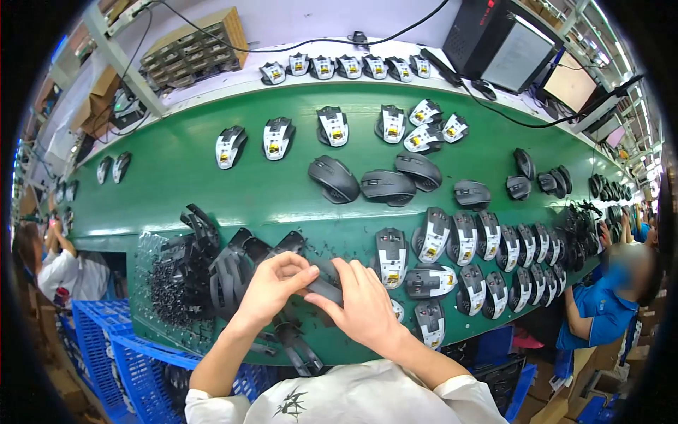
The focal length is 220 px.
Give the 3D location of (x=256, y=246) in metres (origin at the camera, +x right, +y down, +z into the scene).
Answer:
(-0.165, 0.047, 0.387)

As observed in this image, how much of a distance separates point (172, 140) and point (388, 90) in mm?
721

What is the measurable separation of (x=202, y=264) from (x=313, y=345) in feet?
0.94

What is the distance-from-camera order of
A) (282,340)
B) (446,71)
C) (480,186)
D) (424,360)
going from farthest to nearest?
(446,71) > (480,186) > (282,340) > (424,360)

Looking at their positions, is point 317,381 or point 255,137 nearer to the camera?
point 317,381

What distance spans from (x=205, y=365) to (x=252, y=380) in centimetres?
28.4

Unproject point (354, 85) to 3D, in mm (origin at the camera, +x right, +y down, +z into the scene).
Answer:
(31, -398, 549)

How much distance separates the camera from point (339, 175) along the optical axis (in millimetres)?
424

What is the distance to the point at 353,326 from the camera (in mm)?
259

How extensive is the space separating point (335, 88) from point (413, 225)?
0.44 m

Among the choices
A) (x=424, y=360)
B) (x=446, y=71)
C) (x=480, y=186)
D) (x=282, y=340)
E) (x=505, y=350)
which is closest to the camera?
(x=424, y=360)

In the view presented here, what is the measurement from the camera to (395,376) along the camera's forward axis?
28.5 cm

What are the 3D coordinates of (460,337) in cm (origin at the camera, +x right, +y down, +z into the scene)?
(27.0, 26.8, 39.5)

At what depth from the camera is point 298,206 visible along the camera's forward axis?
0.45 metres

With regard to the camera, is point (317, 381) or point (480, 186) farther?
point (480, 186)

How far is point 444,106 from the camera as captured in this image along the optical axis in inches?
22.24

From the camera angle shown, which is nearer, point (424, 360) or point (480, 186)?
point (424, 360)

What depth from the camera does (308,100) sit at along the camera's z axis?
0.54 m

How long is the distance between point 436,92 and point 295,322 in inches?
29.24

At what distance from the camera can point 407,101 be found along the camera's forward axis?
539 mm

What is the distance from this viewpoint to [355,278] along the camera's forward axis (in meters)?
0.28

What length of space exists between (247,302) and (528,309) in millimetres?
675

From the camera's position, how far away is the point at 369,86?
553 millimetres
